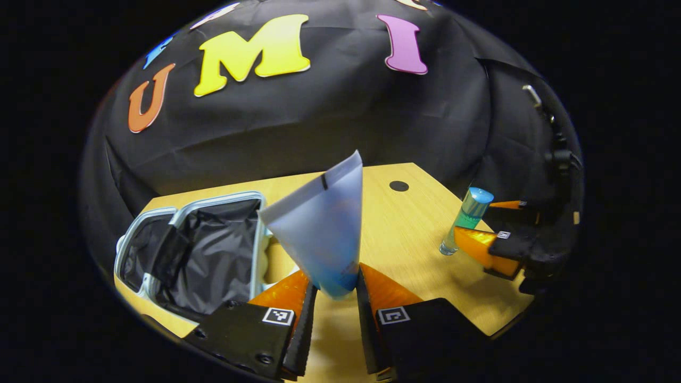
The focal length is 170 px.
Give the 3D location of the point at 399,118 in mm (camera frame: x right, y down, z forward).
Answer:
(174, -248, 427)

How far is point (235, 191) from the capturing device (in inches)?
17.11

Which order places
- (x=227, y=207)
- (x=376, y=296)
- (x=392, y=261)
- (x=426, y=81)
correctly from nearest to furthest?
(x=376, y=296) < (x=392, y=261) < (x=227, y=207) < (x=426, y=81)

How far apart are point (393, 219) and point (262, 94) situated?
46.0 cm

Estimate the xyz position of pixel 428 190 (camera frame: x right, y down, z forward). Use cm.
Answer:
(23.3, -0.9, 40.3)

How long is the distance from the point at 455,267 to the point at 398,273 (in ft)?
0.358

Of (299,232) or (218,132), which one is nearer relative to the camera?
(299,232)

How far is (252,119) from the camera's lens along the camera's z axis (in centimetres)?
36.2

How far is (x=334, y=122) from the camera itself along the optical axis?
412mm

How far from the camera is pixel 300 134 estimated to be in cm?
41.8

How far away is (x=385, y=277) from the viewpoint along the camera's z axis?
112 mm

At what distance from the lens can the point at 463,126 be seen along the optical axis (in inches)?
16.72

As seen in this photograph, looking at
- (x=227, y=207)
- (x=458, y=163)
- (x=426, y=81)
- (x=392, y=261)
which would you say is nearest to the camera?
(x=392, y=261)

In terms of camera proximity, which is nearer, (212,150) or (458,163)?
(212,150)

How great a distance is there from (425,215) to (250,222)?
1.198 ft

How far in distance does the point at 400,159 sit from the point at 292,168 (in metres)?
0.340

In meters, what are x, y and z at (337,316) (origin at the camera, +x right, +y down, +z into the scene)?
(-0.003, 0.185, 0.167)

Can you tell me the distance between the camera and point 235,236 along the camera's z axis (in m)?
0.270

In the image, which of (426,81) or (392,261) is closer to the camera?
(392,261)

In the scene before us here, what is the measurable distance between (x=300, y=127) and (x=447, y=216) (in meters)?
0.435

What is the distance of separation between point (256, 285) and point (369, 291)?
0.531ft

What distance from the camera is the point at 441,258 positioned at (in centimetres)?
23.6

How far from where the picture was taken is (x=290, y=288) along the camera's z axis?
97mm
